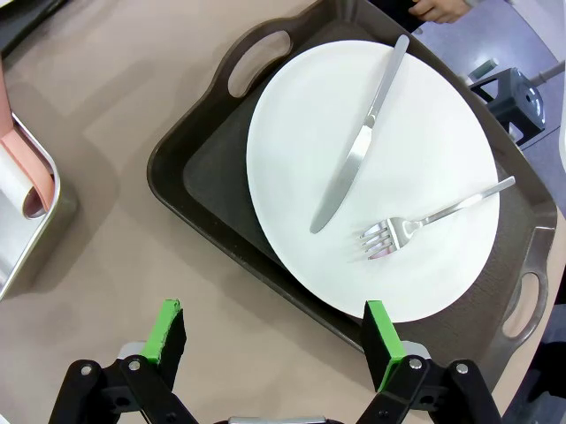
What's the range from the camera to the spot at pixel column 225, row 100 in centimeters?
24.6 cm
What's the range from the camera to the spot at pixel column 455, row 79 in centimeters?
28.3 cm
What's the range from the camera to the spot at pixel column 478, row 299 in centimeters?
27.8 cm
What's the range from the camera to the spot at pixel column 63, row 330 in centimeters?
20.7 cm
What's the range from the camera to the spot at pixel column 296, row 60 in centimeters?
24.7 cm
